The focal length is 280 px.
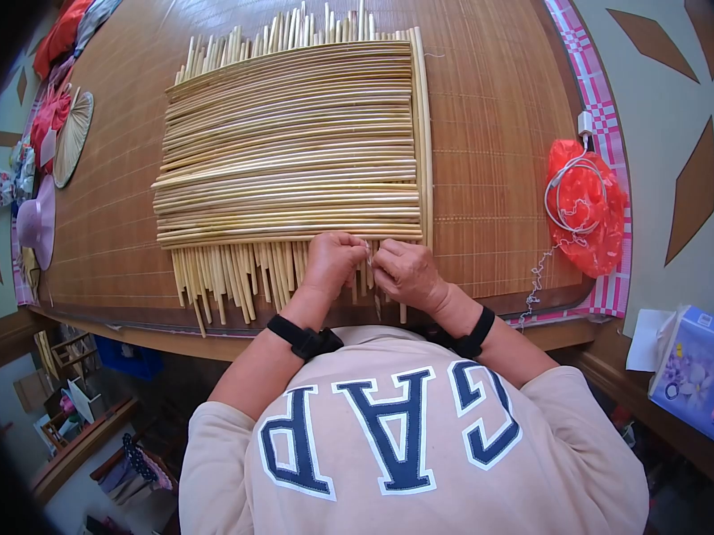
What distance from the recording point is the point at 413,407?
0.195m

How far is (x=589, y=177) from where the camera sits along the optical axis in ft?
1.107

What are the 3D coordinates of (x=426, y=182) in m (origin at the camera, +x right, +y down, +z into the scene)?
(0.106, -0.131, 0.400)

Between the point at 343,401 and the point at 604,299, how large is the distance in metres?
0.567

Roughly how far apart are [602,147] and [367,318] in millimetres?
596

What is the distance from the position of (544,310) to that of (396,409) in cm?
40.0

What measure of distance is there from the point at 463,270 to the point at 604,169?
357mm

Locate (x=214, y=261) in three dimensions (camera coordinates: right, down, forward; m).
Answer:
(-0.251, -0.009, 0.437)

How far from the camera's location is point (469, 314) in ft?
1.121

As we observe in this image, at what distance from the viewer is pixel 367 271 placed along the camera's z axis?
42.4 centimetres

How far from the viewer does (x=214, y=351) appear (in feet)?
1.577

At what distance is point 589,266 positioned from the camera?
357 millimetres

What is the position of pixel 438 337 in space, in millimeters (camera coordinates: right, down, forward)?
(131, 115, 421)

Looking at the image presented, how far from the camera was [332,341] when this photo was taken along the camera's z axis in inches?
14.03

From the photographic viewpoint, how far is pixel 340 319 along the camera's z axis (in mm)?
449

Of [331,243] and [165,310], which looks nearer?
[331,243]

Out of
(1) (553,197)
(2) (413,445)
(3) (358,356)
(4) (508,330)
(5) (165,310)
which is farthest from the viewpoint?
(5) (165,310)

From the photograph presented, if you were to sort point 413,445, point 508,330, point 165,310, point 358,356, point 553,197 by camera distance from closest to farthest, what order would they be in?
point 413,445 → point 358,356 → point 508,330 → point 553,197 → point 165,310

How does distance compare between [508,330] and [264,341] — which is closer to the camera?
[264,341]

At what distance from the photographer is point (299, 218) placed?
1.332ft

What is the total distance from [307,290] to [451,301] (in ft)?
0.617

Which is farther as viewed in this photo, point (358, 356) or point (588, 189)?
point (588, 189)

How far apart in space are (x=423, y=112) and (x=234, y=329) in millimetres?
497
